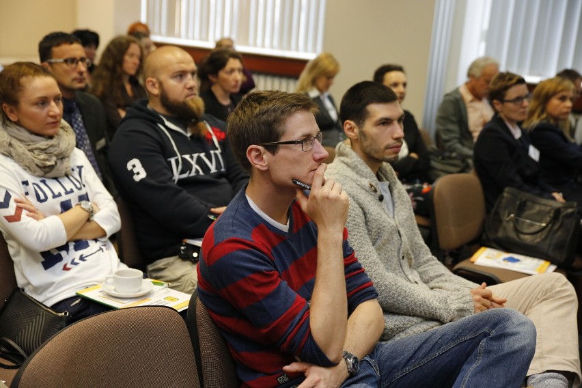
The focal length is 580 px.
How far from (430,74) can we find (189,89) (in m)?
3.36

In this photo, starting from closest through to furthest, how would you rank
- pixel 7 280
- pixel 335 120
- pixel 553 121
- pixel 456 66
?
pixel 7 280
pixel 553 121
pixel 335 120
pixel 456 66

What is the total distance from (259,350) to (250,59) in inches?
224

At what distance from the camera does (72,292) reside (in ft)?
6.62

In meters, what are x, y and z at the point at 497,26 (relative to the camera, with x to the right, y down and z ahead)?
(2.00, -1.62, 5.65)

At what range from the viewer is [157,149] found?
259 cm

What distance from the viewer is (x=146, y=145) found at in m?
2.57

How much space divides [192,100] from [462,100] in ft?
10.3

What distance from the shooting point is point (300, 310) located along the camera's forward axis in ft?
4.65

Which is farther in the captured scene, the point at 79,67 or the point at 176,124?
the point at 79,67

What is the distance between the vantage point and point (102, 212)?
2.22 m

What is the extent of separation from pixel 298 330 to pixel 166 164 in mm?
1396

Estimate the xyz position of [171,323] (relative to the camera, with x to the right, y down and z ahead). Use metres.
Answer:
(-0.29, 0.31, 1.41)

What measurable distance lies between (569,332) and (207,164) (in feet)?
5.50

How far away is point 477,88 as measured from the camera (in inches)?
204

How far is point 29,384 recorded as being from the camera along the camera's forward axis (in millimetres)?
1144

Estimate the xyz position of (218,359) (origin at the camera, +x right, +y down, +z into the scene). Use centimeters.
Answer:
(-18, 41, 144)

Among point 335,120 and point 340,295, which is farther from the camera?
point 335,120

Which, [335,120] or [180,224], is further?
[335,120]

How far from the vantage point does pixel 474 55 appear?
577cm

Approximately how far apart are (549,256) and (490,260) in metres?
0.32

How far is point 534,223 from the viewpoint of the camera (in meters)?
3.08

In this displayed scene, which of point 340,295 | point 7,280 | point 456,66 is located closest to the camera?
point 340,295
